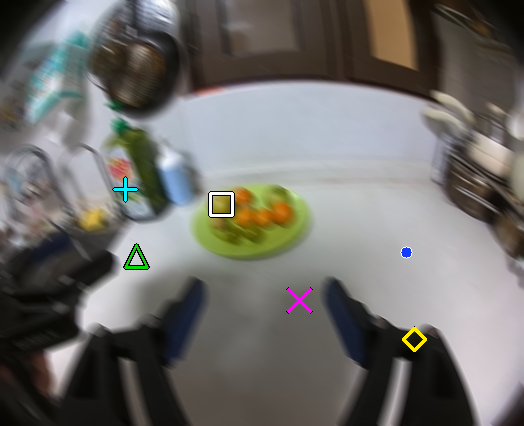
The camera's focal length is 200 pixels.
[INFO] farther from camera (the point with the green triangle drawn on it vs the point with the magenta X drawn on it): The point with the green triangle drawn on it.
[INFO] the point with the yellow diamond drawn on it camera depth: 0.06 meters.
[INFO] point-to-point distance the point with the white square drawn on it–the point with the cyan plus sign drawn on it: 0.24 meters.
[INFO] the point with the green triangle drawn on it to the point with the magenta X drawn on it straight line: 0.32 meters.
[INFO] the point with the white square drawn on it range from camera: 0.37 meters.
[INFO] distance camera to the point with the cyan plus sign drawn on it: 0.37 meters.
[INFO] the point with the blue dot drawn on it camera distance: 0.29 meters.
